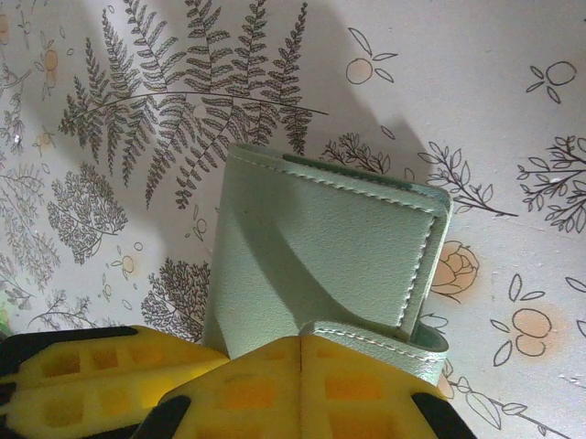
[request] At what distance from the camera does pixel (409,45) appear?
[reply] 102 mm
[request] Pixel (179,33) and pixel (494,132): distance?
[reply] 125 mm
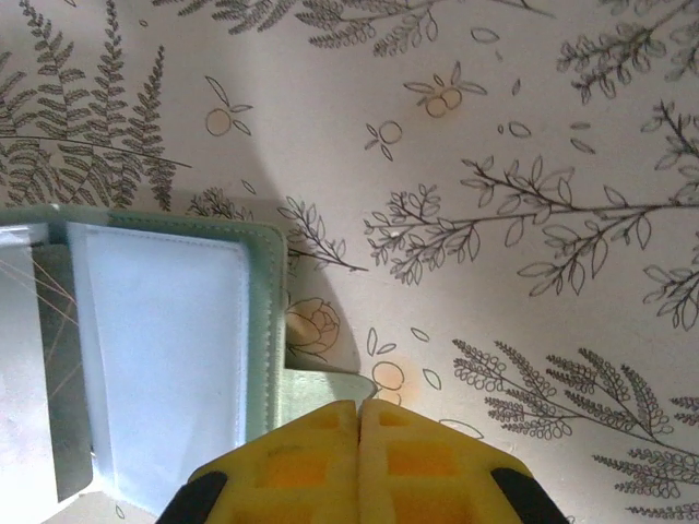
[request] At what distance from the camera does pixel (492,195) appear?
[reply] 102 mm
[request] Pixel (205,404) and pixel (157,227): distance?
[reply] 51 mm
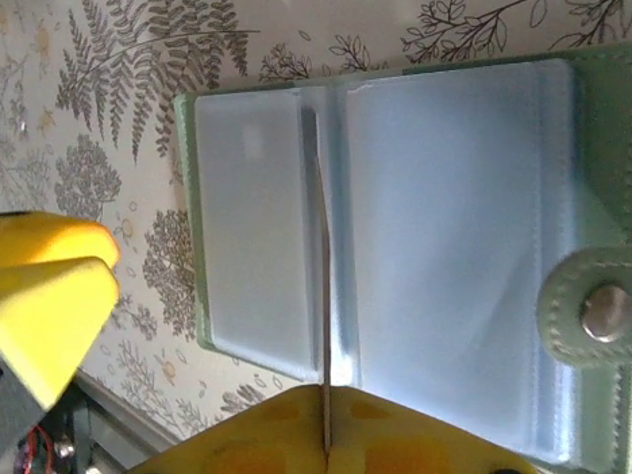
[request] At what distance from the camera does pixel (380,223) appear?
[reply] 146 mm
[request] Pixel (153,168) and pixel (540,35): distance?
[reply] 172 mm
